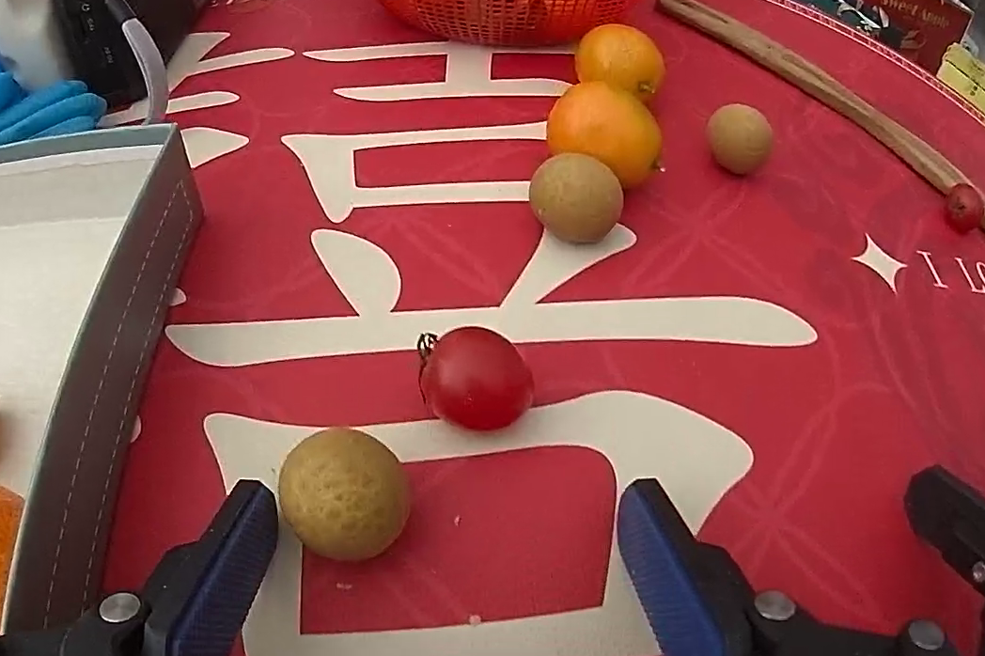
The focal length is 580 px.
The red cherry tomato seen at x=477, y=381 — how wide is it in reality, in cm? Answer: I'd put it at 2.4 cm.
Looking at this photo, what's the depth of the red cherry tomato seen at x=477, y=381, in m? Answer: Roughly 0.118 m from the viewpoint.
